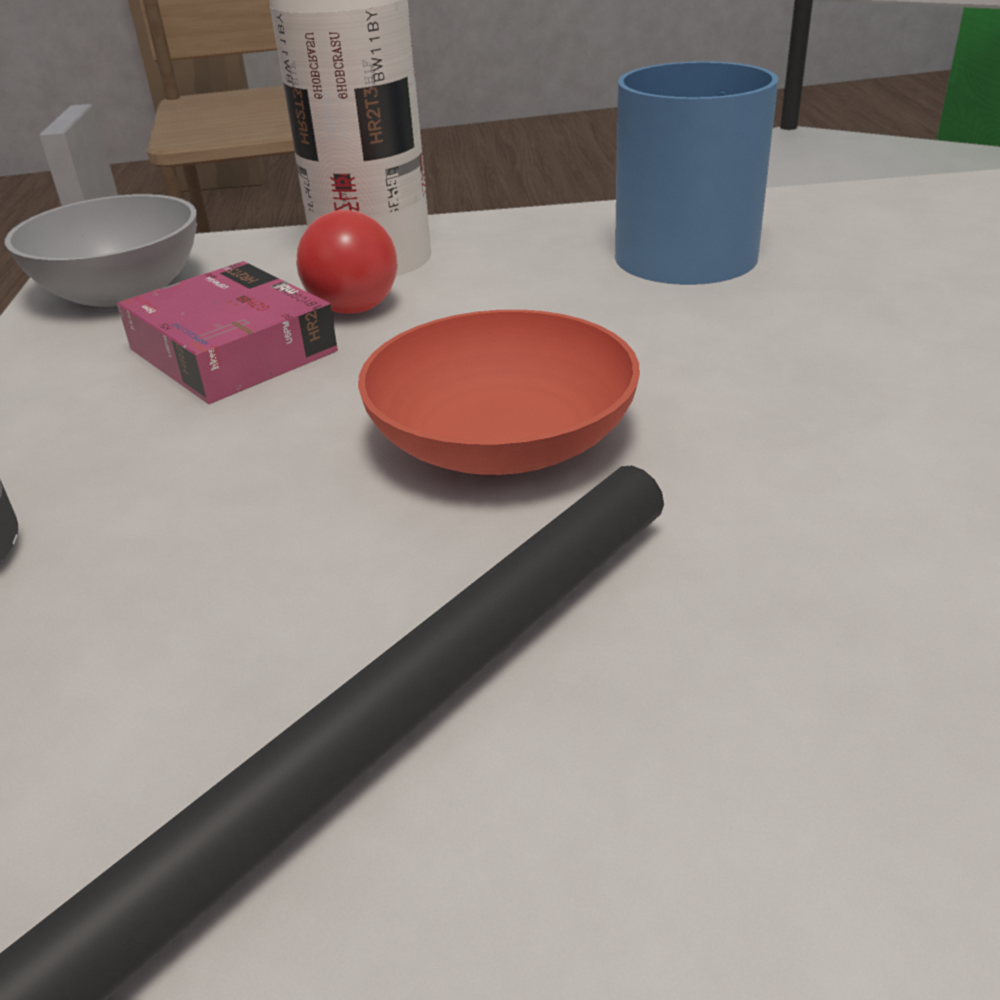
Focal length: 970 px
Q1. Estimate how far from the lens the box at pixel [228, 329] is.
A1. Roughly 48 centimeters.

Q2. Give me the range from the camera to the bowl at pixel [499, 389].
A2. Roughly 47 centimeters.

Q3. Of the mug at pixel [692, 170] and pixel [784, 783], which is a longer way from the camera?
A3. The mug at pixel [692, 170].

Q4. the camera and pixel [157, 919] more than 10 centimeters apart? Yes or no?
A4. Yes.

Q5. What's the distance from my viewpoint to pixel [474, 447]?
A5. Roughly 38 centimeters.

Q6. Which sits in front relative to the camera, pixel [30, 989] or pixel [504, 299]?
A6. Pixel [30, 989].

